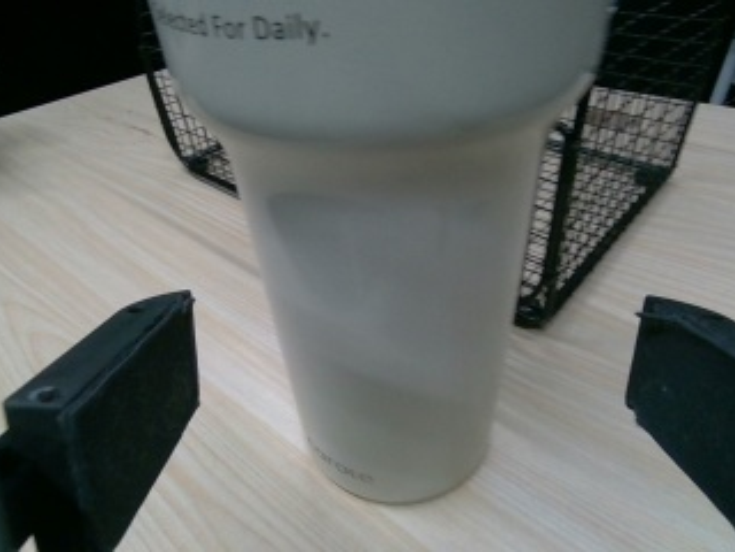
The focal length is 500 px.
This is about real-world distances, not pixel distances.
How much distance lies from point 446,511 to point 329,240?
11.8 cm

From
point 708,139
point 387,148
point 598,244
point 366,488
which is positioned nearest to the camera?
point 387,148

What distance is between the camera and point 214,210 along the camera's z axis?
360 millimetres

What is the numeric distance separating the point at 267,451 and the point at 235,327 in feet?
0.261

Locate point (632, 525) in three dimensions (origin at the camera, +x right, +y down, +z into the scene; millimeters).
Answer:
(91, 85, 170)

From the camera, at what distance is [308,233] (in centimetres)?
11.4

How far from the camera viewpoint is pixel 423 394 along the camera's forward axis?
14.6 cm

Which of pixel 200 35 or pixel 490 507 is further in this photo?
pixel 490 507

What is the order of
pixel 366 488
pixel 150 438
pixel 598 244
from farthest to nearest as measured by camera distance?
pixel 598 244, pixel 366 488, pixel 150 438

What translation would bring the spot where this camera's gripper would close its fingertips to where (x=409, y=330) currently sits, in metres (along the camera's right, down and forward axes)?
(0.003, 0.007, 0.017)

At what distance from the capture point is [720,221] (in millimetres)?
312

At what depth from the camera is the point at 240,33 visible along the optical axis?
88mm

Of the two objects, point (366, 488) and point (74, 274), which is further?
point (74, 274)

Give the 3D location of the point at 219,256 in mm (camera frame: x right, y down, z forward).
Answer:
(-93, -12, 312)

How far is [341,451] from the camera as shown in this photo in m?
0.169

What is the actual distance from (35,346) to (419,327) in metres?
0.227

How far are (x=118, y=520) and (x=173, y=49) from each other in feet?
0.284

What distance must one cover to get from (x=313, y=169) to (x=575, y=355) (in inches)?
7.04

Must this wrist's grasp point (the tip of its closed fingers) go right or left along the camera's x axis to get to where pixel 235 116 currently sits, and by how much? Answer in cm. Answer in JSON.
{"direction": "left", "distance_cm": 3.4}

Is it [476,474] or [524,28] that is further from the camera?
[476,474]

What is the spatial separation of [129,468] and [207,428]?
0.494 feet

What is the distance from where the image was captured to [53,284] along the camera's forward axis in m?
0.299

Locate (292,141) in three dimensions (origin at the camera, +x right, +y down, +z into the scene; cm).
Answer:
(-1.5, -2.6, 9.7)

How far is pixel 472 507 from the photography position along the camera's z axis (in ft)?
0.586

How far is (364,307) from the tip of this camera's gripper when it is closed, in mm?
14

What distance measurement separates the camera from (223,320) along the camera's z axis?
0.871 feet

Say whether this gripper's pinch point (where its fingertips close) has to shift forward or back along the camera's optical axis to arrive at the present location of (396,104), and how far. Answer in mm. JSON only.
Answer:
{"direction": "back", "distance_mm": 22}
